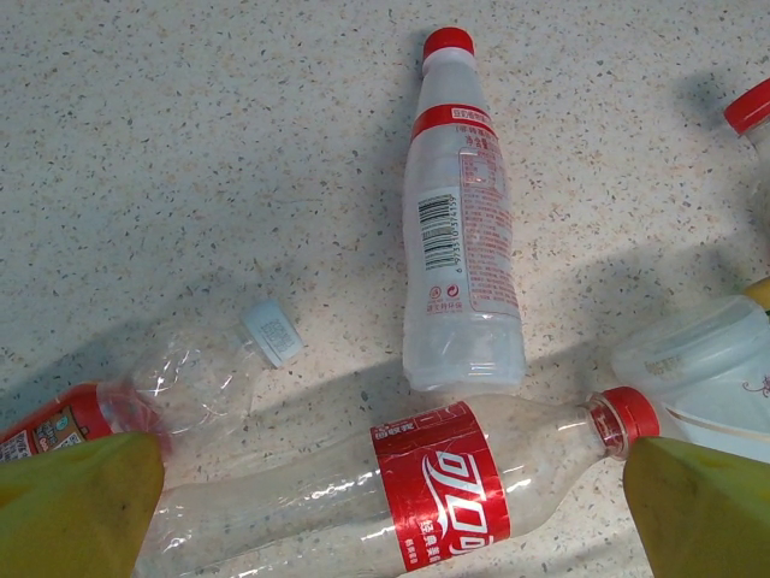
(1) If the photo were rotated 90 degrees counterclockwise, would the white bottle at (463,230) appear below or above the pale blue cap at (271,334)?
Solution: Above
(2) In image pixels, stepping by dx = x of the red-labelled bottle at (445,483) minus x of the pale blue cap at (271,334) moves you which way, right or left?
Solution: Right
